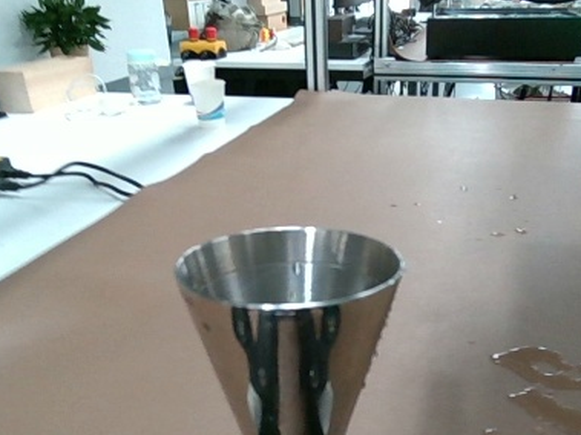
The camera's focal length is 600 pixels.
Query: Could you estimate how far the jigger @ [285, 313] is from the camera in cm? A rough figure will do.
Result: Approximately 10 cm.
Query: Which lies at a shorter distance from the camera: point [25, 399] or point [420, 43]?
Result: point [25, 399]
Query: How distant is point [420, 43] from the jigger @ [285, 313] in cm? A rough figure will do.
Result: That's roughly 227 cm.
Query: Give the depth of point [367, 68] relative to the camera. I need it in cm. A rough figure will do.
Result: I'd say 196 cm.
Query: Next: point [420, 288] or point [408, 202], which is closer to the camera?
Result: Point [420, 288] is nearer the lens.
